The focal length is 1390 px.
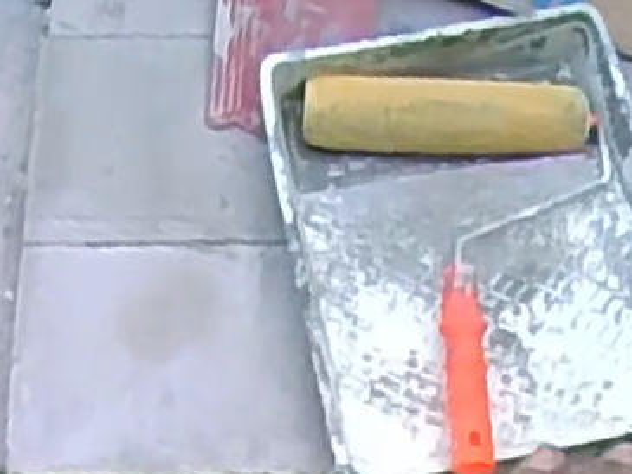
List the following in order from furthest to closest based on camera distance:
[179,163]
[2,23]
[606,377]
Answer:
[2,23]
[179,163]
[606,377]

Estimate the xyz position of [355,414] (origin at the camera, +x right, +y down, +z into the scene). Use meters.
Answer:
(0.030, 0.133, 1.043)

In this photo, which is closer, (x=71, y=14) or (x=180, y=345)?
(x=180, y=345)

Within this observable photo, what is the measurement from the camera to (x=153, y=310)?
3.636 ft

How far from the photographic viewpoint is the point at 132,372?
3.582 ft

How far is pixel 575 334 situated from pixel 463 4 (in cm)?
32.0

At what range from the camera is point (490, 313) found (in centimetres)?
107.8

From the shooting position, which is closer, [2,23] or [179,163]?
[179,163]

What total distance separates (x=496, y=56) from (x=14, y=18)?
46.5 cm

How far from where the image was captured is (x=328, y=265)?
1.098 m

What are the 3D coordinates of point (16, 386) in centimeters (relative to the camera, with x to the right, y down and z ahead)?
(-24.0, 12.0, 110.6)

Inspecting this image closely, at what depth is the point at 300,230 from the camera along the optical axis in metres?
1.092

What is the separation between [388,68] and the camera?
1.157 m

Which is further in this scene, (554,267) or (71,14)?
(71,14)

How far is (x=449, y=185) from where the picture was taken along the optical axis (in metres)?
1.141

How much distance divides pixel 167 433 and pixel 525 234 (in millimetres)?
324

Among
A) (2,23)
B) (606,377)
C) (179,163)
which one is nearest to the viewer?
(606,377)

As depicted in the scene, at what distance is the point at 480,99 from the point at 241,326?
0.884 feet

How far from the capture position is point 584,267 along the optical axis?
109.6 cm

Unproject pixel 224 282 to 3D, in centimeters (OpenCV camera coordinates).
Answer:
(-7.5, 3.7, 112.6)

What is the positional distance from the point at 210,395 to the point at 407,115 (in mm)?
282

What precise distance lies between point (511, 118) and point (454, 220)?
10.3 centimetres

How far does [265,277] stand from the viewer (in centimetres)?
113.4
